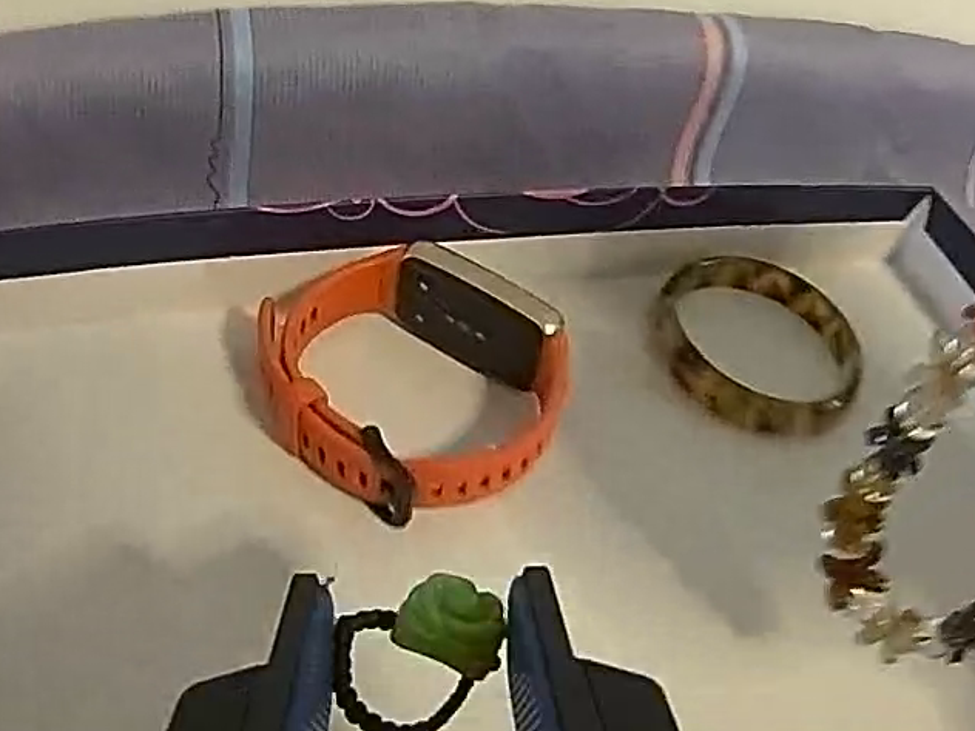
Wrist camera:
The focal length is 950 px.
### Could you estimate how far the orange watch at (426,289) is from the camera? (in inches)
About 9 inches from the camera.

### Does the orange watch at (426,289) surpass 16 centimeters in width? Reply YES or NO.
NO

